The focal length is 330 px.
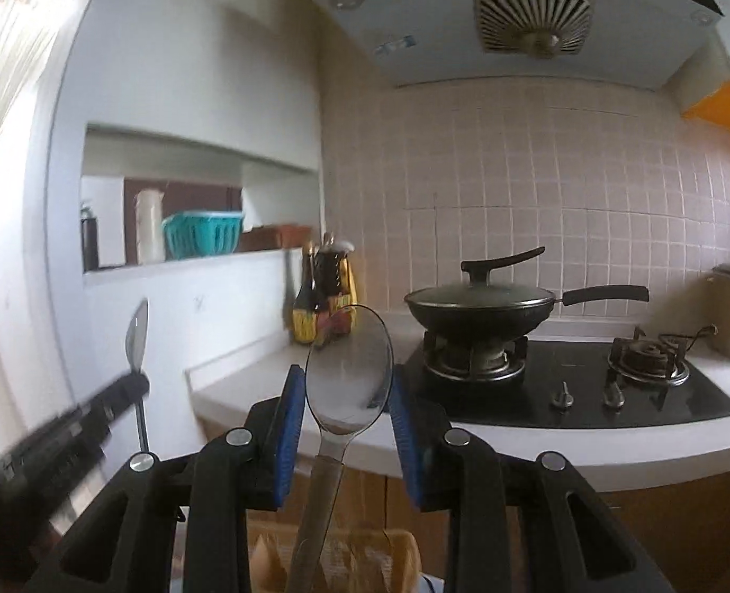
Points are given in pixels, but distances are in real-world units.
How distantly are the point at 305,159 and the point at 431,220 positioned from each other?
1.357 ft

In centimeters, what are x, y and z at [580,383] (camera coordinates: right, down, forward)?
(40.3, 16.0, 49.4)

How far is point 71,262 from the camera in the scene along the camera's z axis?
1.045ft

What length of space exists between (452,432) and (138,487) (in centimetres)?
8.7

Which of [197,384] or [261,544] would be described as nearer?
[261,544]

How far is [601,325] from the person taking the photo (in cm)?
73.0

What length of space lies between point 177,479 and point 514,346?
2.245 feet

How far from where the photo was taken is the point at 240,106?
0.63m

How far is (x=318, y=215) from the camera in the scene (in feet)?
3.29

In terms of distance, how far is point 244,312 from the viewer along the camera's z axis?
703 millimetres

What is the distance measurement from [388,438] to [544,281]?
0.65m

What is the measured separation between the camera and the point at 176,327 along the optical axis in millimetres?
526

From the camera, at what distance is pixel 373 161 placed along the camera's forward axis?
0.93 meters

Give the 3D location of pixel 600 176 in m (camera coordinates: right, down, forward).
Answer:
(0.658, -0.332, 0.686)

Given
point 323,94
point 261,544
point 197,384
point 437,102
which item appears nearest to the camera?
point 261,544

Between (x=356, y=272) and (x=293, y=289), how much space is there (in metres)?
0.23

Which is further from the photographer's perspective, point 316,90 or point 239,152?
point 316,90

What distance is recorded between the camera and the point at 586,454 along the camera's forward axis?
312mm

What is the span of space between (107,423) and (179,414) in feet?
1.61

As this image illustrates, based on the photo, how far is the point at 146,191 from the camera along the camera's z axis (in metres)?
0.62

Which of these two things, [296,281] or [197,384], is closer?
[197,384]

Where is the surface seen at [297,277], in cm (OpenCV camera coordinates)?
(-18.9, -5.4, 89.8)

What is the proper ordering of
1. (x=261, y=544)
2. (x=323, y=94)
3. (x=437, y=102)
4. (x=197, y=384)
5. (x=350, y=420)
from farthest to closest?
1. (x=323, y=94)
2. (x=437, y=102)
3. (x=197, y=384)
4. (x=261, y=544)
5. (x=350, y=420)
